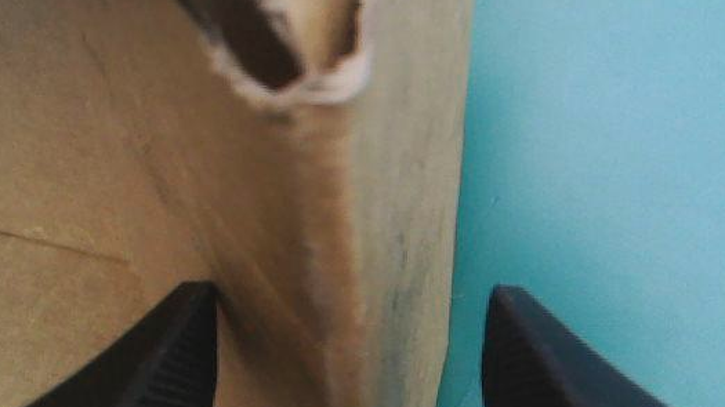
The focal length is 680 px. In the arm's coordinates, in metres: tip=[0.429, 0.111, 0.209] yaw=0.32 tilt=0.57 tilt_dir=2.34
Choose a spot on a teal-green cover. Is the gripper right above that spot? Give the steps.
Teal-green cover: at (624, 191)
Where the gripper would land: (436, 295)
Offset right in the image ~ 0.062 m
Offset up in the image ~ 0.037 m
Image right, in the arm's axes = (cos(yaw), sin(yaw)) = (cos(0.32), sin(0.32)) = (0.949, 0.315)
Image up, in the arm's axes = (-sin(yaw), cos(yaw)) = (-0.315, 0.949)
Move = offset right * image right + offset up * image up = 0.062 * (0.949, 0.315) + 0.037 * (-0.315, 0.949) = (0.047, 0.055) m
Goal = tip + move = (0.429, 0.111) + (0.047, 0.055) = (0.476, 0.166) m
Length of the move = sqrt(0.047**2 + 0.055**2) = 0.072 m
Lined up (within 0.02 m)? 0.072 >= 0.02, so no
